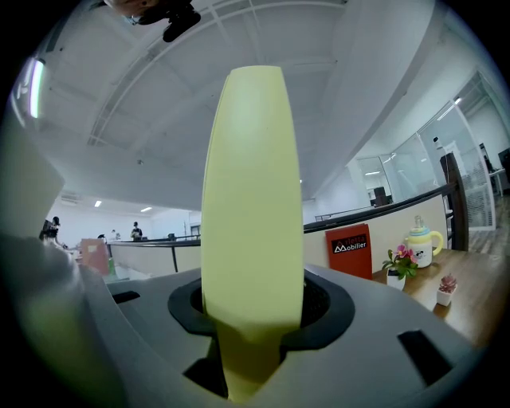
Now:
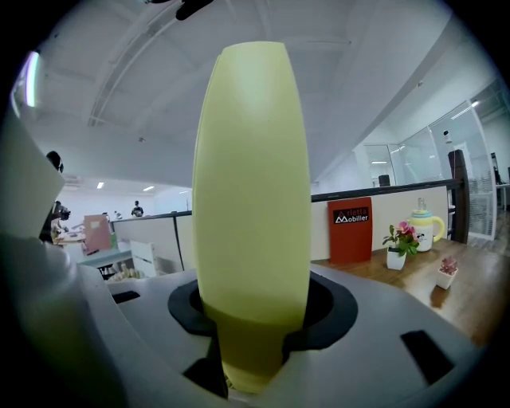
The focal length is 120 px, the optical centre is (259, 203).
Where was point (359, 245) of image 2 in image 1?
[359, 270]
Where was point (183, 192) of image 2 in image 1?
[181, 216]
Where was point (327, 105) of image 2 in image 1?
[318, 125]
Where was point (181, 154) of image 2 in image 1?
[179, 177]
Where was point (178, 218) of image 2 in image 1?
[176, 249]
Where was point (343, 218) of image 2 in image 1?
[341, 247]
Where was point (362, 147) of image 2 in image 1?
[354, 162]
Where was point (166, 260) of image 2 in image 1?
hidden
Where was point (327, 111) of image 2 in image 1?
[318, 131]
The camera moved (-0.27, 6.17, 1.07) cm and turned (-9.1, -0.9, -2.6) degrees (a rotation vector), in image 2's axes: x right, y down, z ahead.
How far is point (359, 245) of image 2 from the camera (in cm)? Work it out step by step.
Same point in image 1: (359, 270)
Lens distortion: too large to triangulate
Estimated depth ≈ 36.7 cm
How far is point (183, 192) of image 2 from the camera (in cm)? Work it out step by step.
Same point in image 1: (181, 216)
Lens distortion: too large to triangulate
Estimated depth ≈ 511.7 cm
